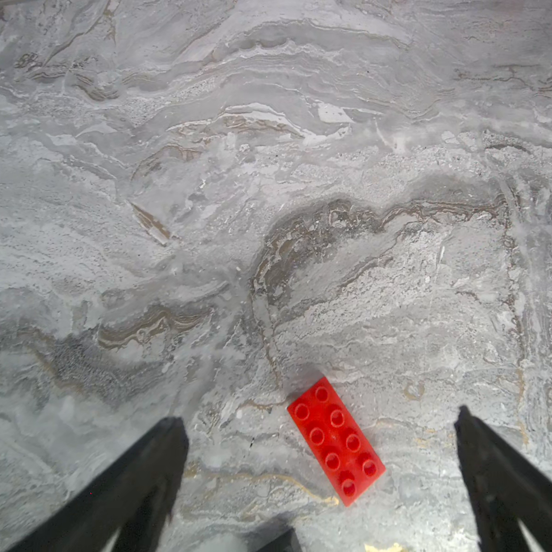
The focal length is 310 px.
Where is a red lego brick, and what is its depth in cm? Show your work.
Location: (344, 453)
Opposite edges: (314, 455), (358, 426)
Apparent span = sqrt((358 - 314)^2 + (455 - 426)^2) = 53 px
Actual span ≈ 3.2 cm
Distance = focal length * actual span / apparent span = 310 * 3.2 / 53 = 18.7 cm
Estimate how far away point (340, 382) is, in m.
0.222
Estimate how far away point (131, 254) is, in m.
0.254
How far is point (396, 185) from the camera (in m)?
0.269
